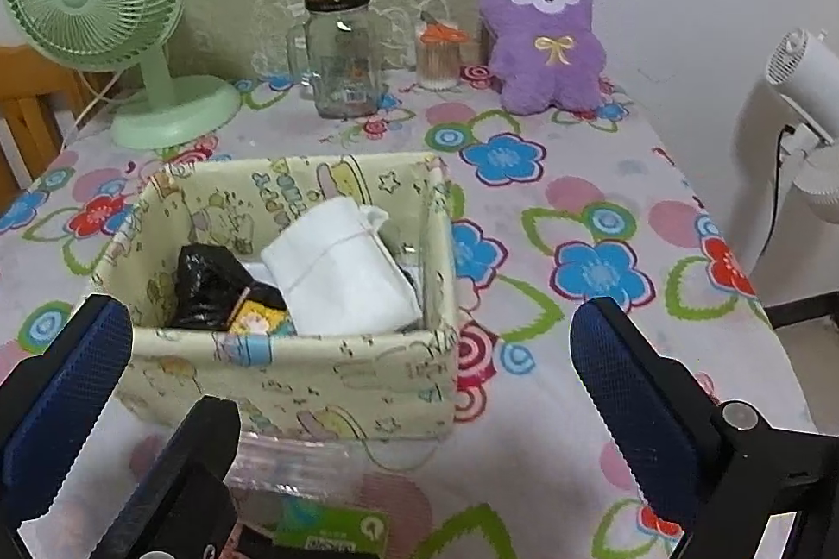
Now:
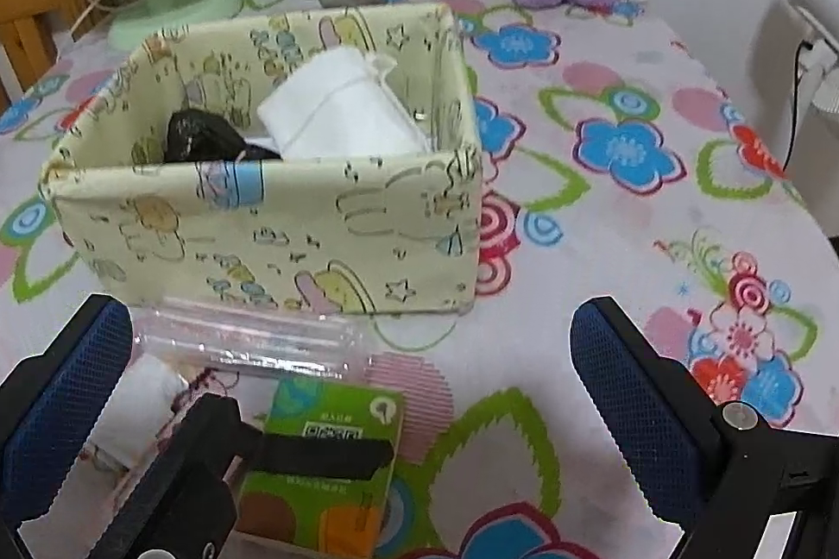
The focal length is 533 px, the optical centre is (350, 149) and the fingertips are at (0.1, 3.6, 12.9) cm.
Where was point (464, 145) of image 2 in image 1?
[443, 325]
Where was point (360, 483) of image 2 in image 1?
out of view
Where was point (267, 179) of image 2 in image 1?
[275, 352]
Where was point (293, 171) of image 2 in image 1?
[297, 346]
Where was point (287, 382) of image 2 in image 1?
[292, 504]
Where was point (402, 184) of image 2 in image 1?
[390, 357]
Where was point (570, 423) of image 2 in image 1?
[532, 529]
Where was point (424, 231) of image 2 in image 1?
[408, 386]
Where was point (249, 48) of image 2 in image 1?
[251, 188]
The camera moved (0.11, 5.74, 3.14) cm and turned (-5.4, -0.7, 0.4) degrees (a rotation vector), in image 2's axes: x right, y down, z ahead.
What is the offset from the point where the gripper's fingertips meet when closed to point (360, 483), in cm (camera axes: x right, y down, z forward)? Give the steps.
Same point in image 1: out of view, so can't triangulate
Depth ≈ 16.7 cm
Right of the camera ≈ 0.4 cm
Down from the camera ≈ 12.2 cm
Offset = (right, down, depth) − fingertips = (0.4, 12.2, 16.7) − (0.1, 3.6, 12.9) = (0.3, 8.6, 3.8) cm
Between the fingers? no
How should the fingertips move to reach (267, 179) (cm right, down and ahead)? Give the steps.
Same point in image 1: (275, 352)
Lens distortion: too large to triangulate
Depth ≈ 20.1 cm
Right of the camera = (x − centre x) × depth ÷ focal length = (267 − 350) × 20.1 ÷ 533 = -3.1 cm
Down from the camera = (y − centre y) × depth ÷ focal length = (179 − 149) × 20.1 ÷ 533 = 1.1 cm
Offset = (right, down, depth) − fingertips = (-3.1, 1.1, 20.1) − (0.1, 3.6, 12.9) = (-3.2, -2.5, 7.2) cm
Between the fingers? no
